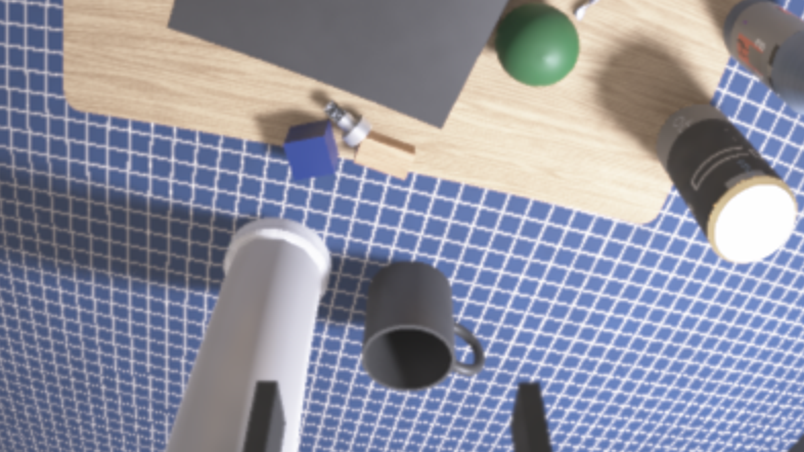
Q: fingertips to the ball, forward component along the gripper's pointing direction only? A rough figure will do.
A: Roughly 31 centimeters.
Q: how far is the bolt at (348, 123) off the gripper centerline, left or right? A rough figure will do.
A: Left 3 centimeters.
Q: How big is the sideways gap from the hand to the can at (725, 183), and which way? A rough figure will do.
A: Right 21 centimeters.
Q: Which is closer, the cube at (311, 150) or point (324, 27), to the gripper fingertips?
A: Point (324, 27).
